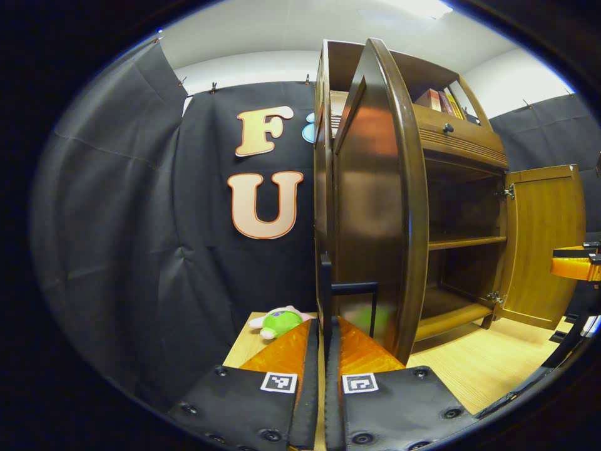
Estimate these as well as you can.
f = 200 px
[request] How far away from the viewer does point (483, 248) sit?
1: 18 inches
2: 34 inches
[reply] 1
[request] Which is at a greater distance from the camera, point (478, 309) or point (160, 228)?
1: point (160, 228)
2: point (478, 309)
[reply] 1
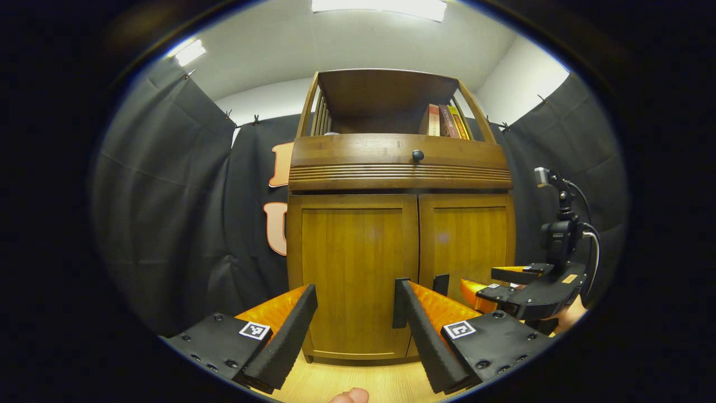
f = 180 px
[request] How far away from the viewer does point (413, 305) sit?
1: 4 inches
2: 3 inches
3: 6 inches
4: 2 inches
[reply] 1
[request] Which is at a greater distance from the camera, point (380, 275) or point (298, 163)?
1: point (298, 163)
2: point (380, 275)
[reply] 1
